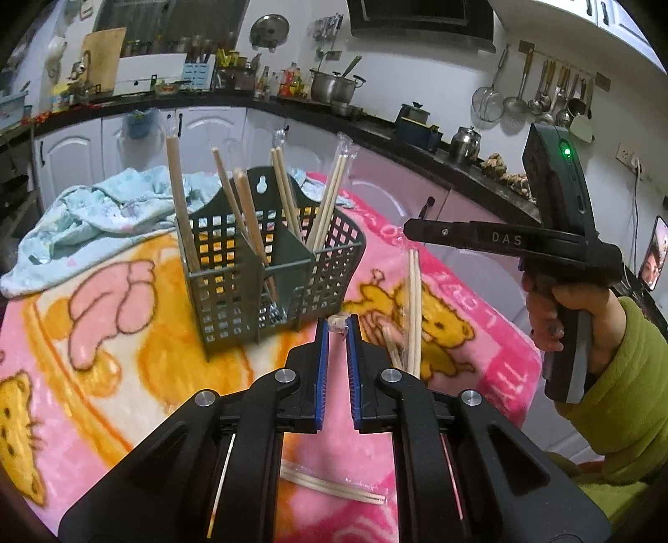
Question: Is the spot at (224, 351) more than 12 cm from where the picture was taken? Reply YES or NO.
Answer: YES.

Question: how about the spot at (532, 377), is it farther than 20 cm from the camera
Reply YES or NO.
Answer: YES.

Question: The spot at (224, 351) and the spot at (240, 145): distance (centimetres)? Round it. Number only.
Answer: 139

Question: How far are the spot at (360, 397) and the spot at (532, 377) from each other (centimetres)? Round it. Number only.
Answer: 42

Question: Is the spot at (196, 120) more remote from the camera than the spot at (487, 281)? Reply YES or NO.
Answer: YES.

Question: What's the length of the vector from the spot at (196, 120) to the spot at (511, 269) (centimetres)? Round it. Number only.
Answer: 147

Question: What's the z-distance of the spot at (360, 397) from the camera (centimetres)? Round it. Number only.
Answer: 7

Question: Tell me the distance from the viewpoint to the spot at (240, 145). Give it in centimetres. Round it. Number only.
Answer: 131

